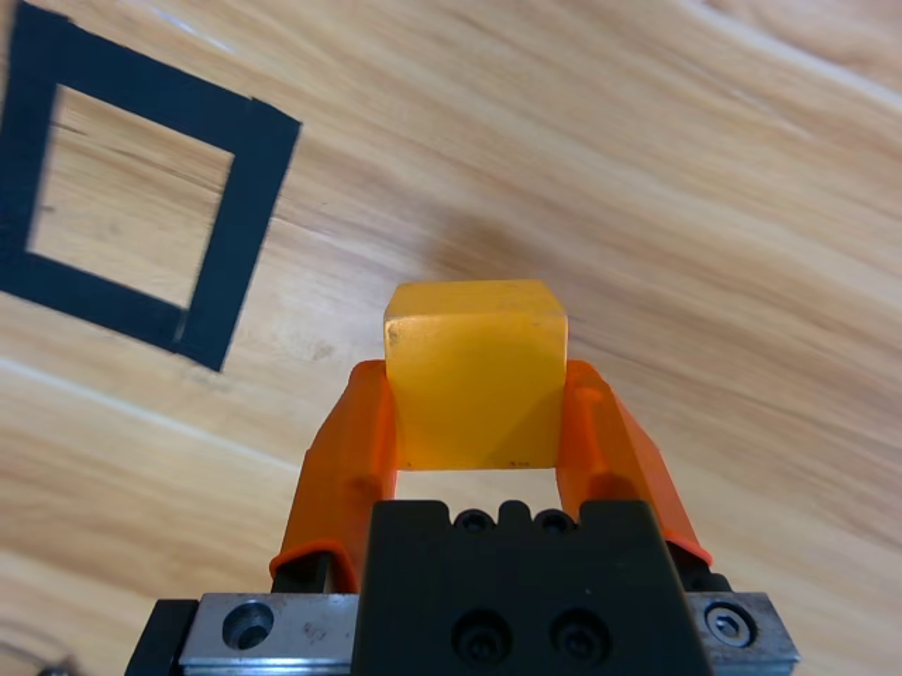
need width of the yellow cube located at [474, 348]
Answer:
4.1 cm.
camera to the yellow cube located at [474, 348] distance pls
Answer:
12.6 cm.
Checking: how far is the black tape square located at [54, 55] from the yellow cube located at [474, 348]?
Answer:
18.5 cm.
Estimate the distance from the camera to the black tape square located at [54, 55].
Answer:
18.9 cm.
